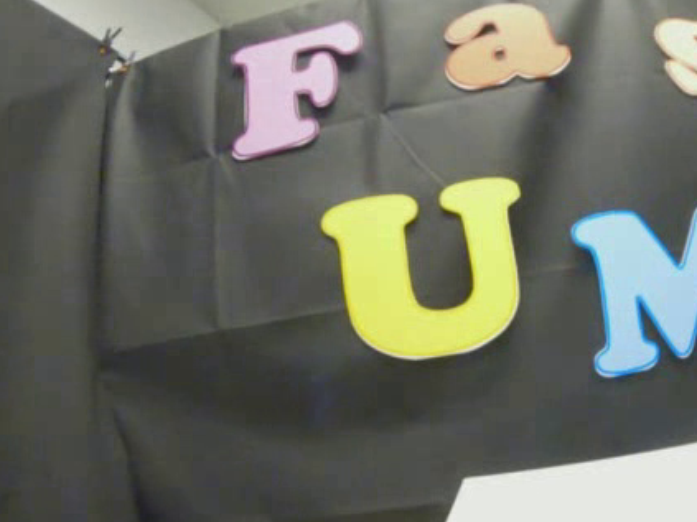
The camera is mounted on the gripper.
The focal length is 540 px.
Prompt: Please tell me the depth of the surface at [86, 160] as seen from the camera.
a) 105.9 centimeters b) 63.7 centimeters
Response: a

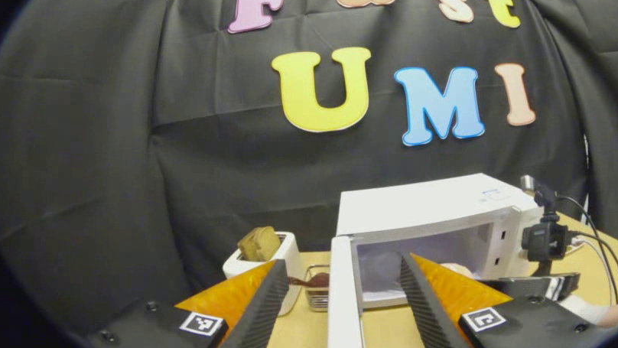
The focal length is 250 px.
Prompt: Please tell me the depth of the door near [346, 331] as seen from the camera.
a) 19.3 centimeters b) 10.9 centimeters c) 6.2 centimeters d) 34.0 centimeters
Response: a

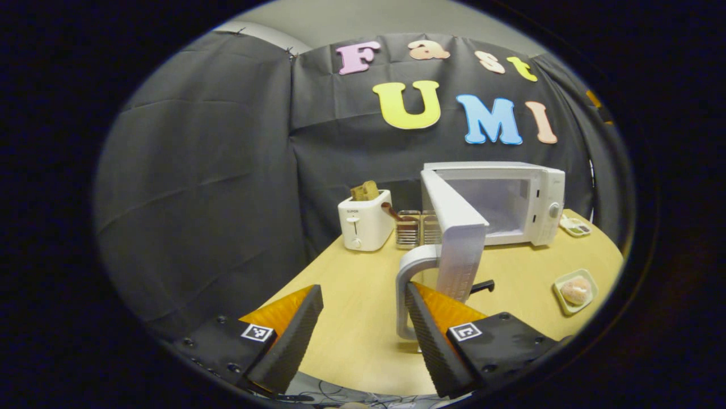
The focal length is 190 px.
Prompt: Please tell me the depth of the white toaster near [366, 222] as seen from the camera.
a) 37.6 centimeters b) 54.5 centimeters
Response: b

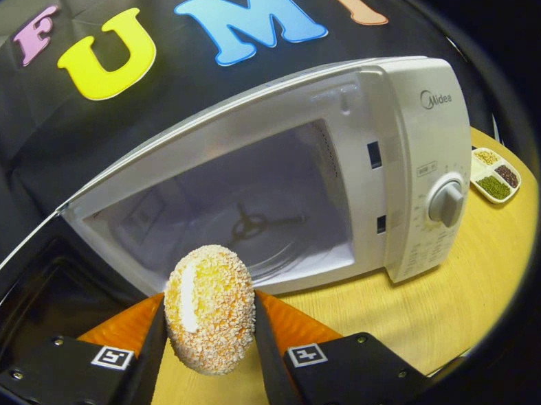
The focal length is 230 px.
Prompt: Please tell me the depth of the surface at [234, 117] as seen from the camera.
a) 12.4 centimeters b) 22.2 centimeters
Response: a

